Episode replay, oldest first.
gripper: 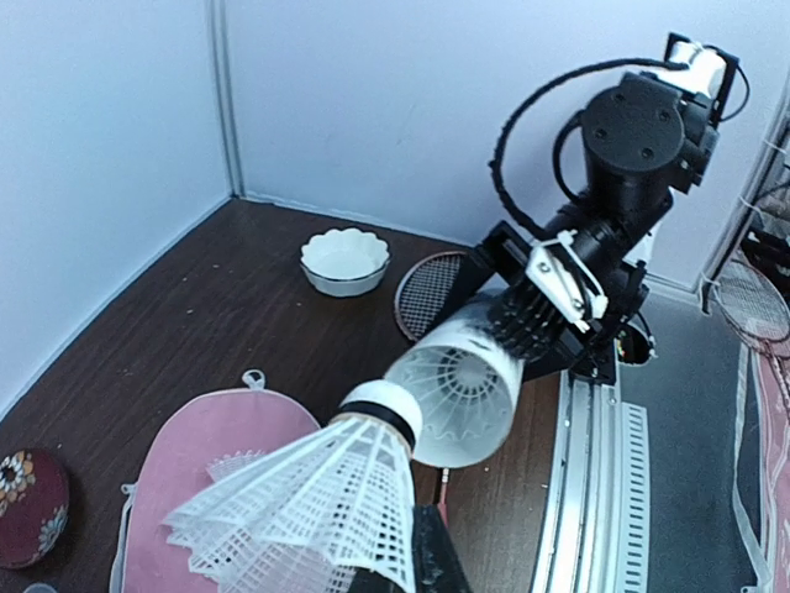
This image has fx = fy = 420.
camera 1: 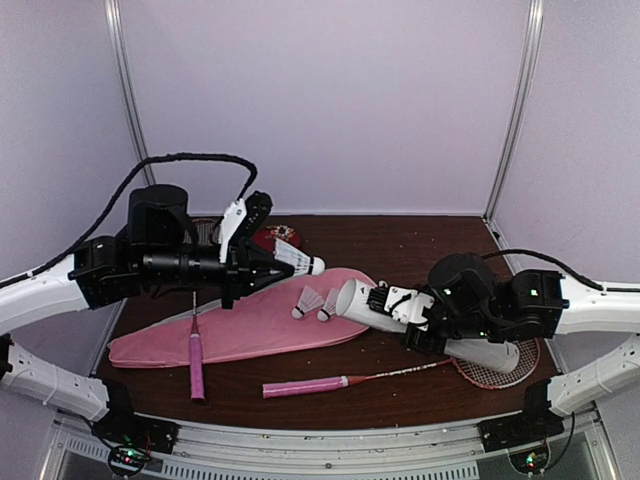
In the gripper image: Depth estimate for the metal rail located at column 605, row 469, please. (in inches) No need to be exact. 17 in
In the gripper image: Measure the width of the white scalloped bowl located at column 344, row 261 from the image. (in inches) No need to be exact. 5 in
